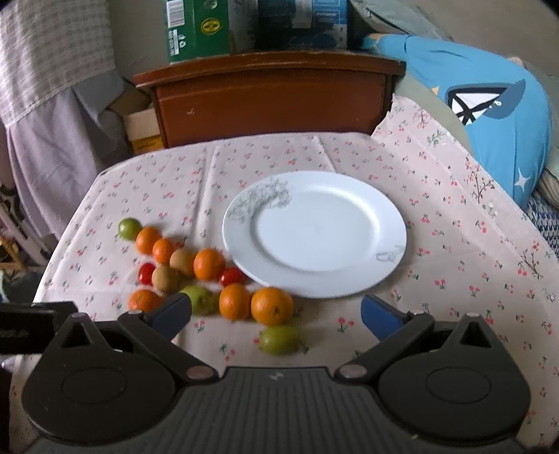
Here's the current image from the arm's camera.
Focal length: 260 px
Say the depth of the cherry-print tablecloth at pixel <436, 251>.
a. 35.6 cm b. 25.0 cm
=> b.
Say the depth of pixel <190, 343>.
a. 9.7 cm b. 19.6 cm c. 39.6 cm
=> b.
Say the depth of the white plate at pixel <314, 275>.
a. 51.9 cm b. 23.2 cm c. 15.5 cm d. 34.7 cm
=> b.
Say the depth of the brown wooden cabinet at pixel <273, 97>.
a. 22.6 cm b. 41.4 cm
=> b.
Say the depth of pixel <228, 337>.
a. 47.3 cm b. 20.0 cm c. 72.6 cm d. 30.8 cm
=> b.
